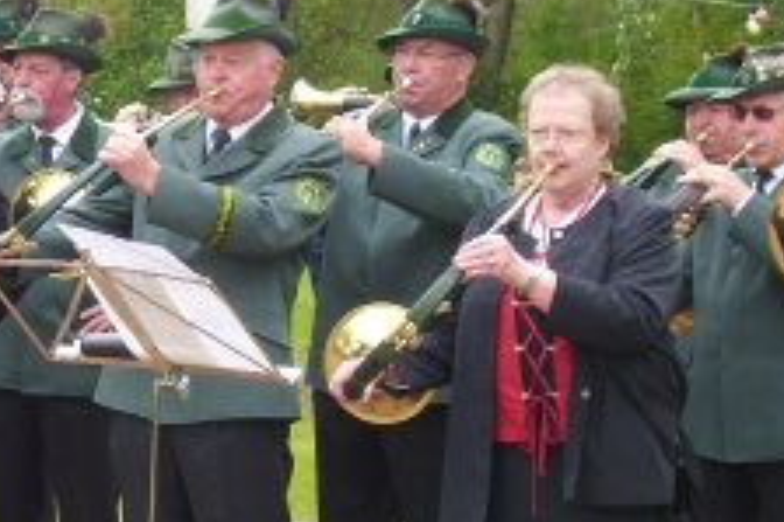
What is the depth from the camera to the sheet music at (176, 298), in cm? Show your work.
Edges: (54, 348), (297, 383)
Real span across the line of sight ~ 40.6 cm
Apparent span = sqrt((297 - 54)**2 + (383 - 348)**2) = 246 px
Focal length ~ 2850 px
Depth = focal length * real span / apparent span = 2850 * 40.6 / 246 = 470.4 cm
